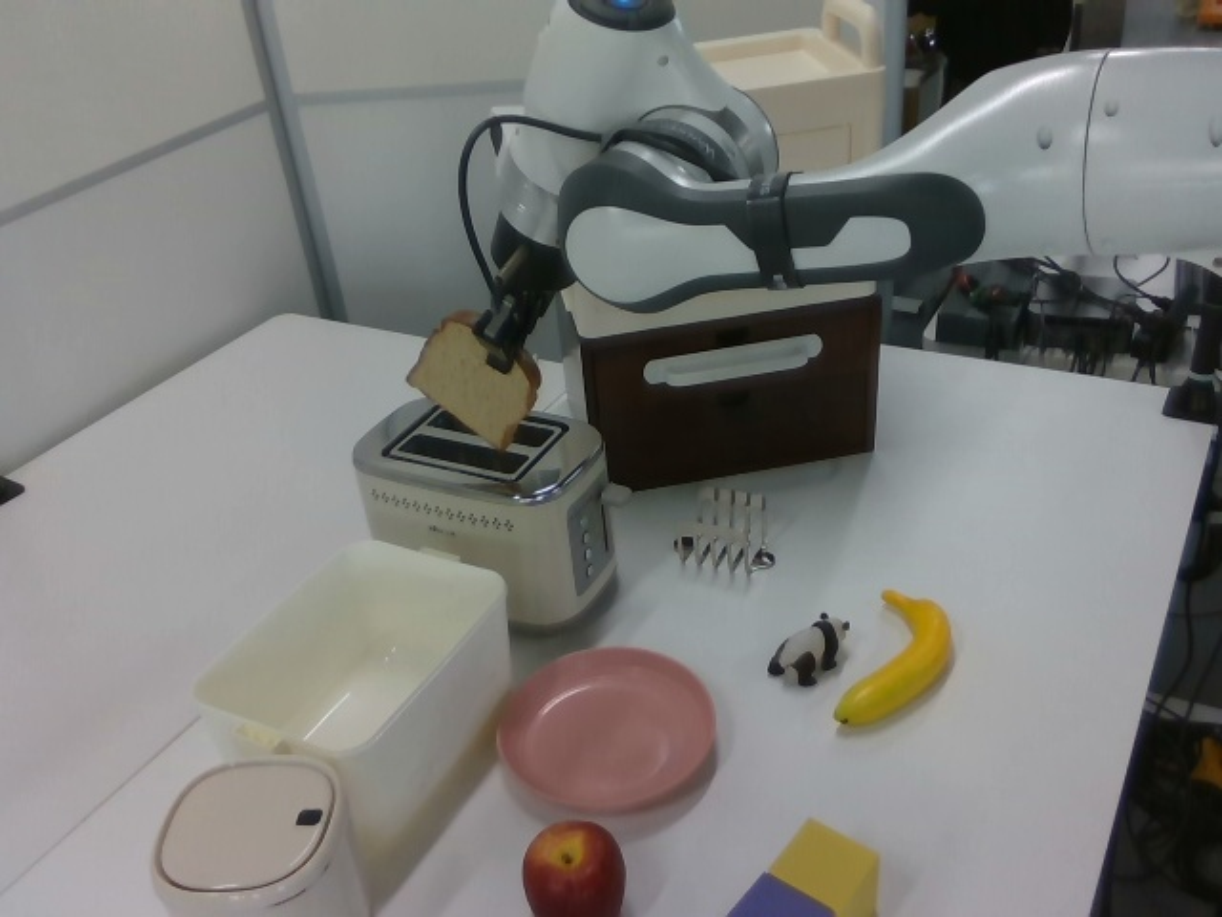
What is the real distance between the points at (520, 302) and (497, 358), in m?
0.097
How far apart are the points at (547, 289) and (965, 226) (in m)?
0.360
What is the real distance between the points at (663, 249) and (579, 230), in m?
0.055
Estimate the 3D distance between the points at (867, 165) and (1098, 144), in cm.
11.8
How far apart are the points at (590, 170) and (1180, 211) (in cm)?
32.7
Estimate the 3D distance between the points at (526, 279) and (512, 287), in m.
0.015
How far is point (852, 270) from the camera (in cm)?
66.4
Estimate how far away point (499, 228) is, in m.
0.883
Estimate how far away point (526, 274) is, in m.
0.884
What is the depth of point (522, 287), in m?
0.895
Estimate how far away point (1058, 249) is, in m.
0.652
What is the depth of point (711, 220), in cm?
67.3
